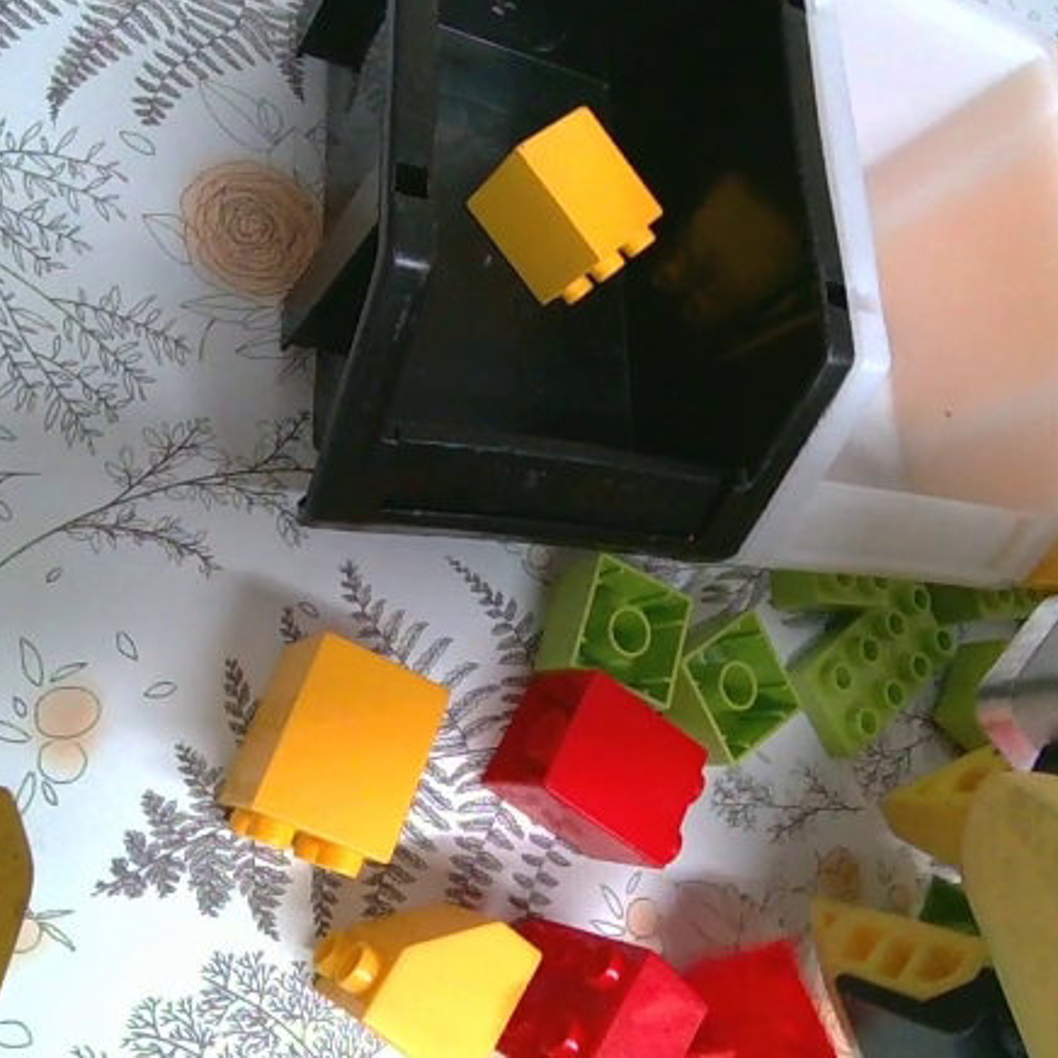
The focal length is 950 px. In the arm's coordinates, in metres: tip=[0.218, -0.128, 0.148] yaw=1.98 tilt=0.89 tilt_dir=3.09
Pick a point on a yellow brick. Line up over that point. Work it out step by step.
Yellow brick: pixel (336, 748)
Going straight down, the gripper lands at: (207, 807)
Error right in the picture ≈ 0.020 m
Error up in the picture ≈ 0.012 m
Picture right, in the arm's axes = (cos(yaw), sin(yaw)) = (cos(1.98), sin(1.98)) = (-0.398, 0.917)
Picture up, in the arm's axes = (-sin(yaw), cos(yaw)) = (-0.917, -0.398)
Move = error right * picture right + error up * picture up = 0.020 * (-0.398, 0.917) + 0.012 * (-0.917, -0.398) = (-0.019, 0.014) m
Target = tip + move = (0.218, -0.128) + (-0.019, 0.014) = (0.199, -0.114) m
Length of the move = sqrt((-0.019)^2 + 0.014^2) = 0.024 m
Already lined up (within 0.02 m)? 0.024 >= 0.02, so no
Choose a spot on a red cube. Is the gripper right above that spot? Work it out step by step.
Red cube: pixel (595, 763)
Going straight down, the gripper lands at: (207, 807)
Error right in the picture ≈ 0.084 m
Error up in the picture ≈ 0.008 m
Picture right, in the arm's axes = (cos(yaw), sin(yaw)) = (cos(1.98), sin(1.98)) = (-0.398, 0.917)
Picture up, in the arm's axes = (-sin(yaw), cos(yaw)) = (-0.917, -0.398)
Move = error right * picture right + error up * picture up = 0.084 * (-0.398, 0.917) + 0.008 * (-0.917, -0.398) = (-0.041, 0.074) m
Target = tip + move = (0.218, -0.128) + (-0.041, 0.074) = (0.177, -0.054) m
Length of the move = sqrt((-0.041)^2 + 0.074^2) = 0.085 m
Lined up (within 0.02 m)? 0.085 >= 0.02, so no
